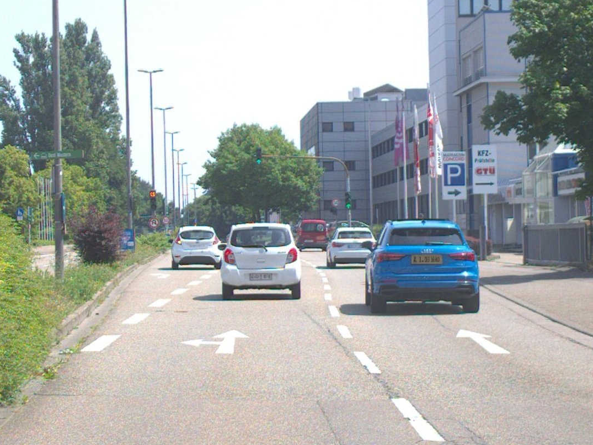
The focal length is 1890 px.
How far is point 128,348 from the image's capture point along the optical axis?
22892 mm

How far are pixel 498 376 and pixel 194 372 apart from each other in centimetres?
305

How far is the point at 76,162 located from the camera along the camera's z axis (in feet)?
121

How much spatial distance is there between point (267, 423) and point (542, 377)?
5.20m

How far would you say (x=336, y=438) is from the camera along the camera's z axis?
530 inches

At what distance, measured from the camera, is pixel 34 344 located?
16491mm

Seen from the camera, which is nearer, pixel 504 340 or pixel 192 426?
pixel 192 426

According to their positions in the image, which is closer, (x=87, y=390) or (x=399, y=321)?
(x=87, y=390)

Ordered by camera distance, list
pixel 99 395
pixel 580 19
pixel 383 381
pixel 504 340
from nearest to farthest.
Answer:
1. pixel 99 395
2. pixel 383 381
3. pixel 504 340
4. pixel 580 19

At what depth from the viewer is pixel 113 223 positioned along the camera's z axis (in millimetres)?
53533

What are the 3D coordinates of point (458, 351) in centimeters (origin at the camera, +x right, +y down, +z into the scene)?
(191, 152, 2236)

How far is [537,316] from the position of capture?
3009 cm

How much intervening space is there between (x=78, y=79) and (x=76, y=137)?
1.12 metres

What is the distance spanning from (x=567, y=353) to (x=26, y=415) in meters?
9.20

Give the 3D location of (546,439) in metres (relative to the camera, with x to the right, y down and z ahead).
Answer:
(1.77, 1.53, 13.44)

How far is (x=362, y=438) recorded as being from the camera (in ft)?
44.3

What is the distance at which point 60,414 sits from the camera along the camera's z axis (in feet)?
49.1

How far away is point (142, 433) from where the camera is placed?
541 inches

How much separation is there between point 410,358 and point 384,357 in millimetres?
286

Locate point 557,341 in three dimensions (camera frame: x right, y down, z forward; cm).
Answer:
(334, 151, 2428)

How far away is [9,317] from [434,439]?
133 inches

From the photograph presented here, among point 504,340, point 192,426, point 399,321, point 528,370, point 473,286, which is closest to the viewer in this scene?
point 192,426
